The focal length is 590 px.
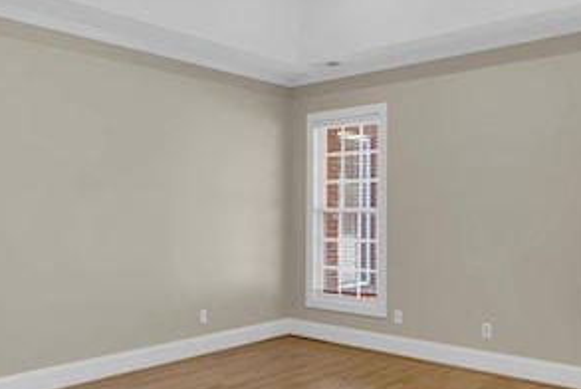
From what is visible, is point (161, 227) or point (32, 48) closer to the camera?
point (32, 48)

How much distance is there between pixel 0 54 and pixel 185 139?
6.03ft

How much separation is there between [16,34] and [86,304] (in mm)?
2160

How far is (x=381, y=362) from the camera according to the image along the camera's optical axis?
18.1 ft

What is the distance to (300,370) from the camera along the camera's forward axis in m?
5.17

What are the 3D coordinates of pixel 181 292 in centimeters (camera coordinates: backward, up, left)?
(-544, -93, 104)

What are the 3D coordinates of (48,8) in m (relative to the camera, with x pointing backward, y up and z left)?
(-4.26, 1.38, 1.81)

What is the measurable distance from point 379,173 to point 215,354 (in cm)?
243

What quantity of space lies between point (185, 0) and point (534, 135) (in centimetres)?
313

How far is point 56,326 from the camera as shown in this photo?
443 centimetres

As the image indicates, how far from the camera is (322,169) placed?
6.64 meters

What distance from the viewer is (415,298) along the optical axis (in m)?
5.71

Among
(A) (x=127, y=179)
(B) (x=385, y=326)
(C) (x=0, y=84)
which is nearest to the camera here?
(C) (x=0, y=84)

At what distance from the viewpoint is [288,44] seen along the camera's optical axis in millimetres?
5830

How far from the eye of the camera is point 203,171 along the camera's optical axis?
5.70 m

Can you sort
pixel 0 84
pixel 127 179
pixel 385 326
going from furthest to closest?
pixel 385 326 → pixel 127 179 → pixel 0 84

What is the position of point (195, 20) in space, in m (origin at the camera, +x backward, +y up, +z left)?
(-4.94, 1.46, 0.82)

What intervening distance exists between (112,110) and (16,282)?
1617mm

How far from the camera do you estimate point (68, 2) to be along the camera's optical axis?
164 inches

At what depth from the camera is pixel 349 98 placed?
20.6 ft

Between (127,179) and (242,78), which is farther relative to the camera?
(242,78)

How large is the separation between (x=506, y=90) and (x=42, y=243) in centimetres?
408
